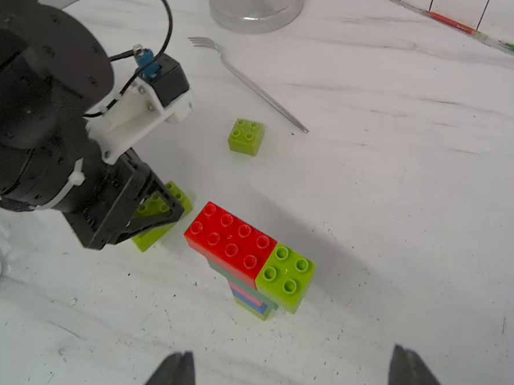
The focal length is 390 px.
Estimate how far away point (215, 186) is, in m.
0.419
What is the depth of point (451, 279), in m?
0.355
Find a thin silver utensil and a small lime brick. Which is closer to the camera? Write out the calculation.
Thin silver utensil: pixel (204, 42), depth ~ 55.5 cm
Small lime brick: pixel (284, 277), depth ~ 26.6 cm
Compare the depths: 26.6 < 55.5
Answer: small lime brick
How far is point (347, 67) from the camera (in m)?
0.521
